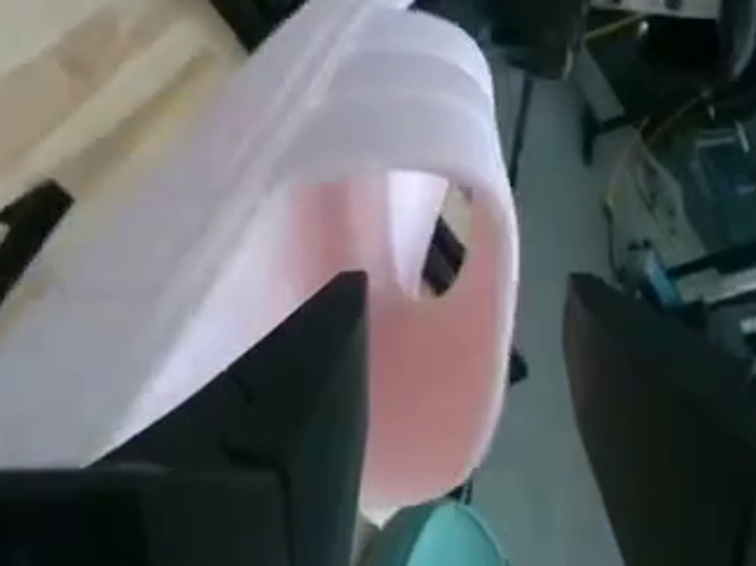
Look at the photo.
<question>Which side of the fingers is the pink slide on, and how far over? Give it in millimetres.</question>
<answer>33mm to the left</answer>
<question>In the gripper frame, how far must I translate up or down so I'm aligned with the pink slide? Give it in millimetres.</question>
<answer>2mm up</answer>
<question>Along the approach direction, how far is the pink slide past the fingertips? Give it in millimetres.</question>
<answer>53mm</answer>
